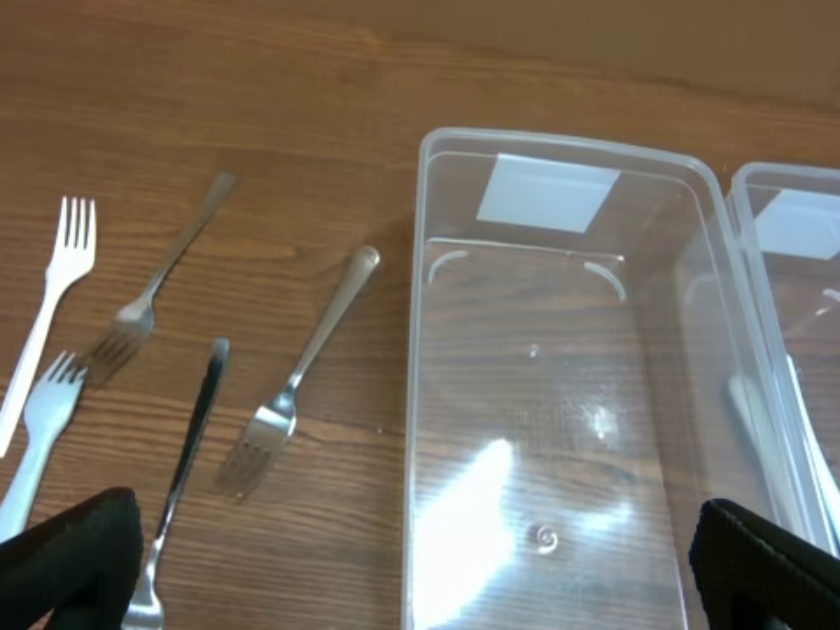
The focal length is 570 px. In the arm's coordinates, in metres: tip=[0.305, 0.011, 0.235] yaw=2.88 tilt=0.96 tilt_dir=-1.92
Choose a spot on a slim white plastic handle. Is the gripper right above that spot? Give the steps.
Slim white plastic handle: at (35, 343)
Going straight down, the gripper lands at: (357, 589)
Offset right in the picture ≈ -0.206 m
Offset up in the picture ≈ 0.133 m
Picture right, in the arm's axes = (cos(yaw), sin(yaw)) = (cos(2.88), sin(2.88)) = (-0.966, 0.259)
Picture up, in the arm's axes = (-sin(yaw), cos(yaw)) = (-0.259, -0.966)
Move = offset right × picture right + offset up × picture up = -0.206 × (-0.966, 0.259) + 0.133 × (-0.259, -0.966) = (0.165, -0.182) m
Target = tip + move = (0.305, 0.011) + (0.165, -0.182) = (0.470, -0.171) m
Distance to move = √(0.165² + (-0.182)²) = 0.246 m
Lined up (within 0.02 m)? 0.246 ≥ 0.02, so no
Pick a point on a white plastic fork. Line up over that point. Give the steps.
White plastic fork: at (74, 251)
Going straight down, the gripper lands at: (357, 589)
Offset right in the picture ≈ -0.202 m
Offset up in the picture ≈ 0.202 m
Picture right, in the arm's axes = (cos(yaw), sin(yaw)) = (cos(2.88), sin(2.88)) = (-0.966, 0.259)
Picture up, in the arm's axes = (-sin(yaw), cos(yaw)) = (-0.259, -0.966)
Move = offset right × picture right + offset up × picture up = -0.202 × (-0.966, 0.259) + 0.202 × (-0.259, -0.966) = (0.143, -0.247) m
Target = tip + move = (0.305, 0.011) + (0.143, -0.247) = (0.448, -0.236) m
Distance to move = √(0.143² + (-0.247)²) = 0.285 m
Already lined up (within 0.02 m)? 0.285 ≥ 0.02, so no
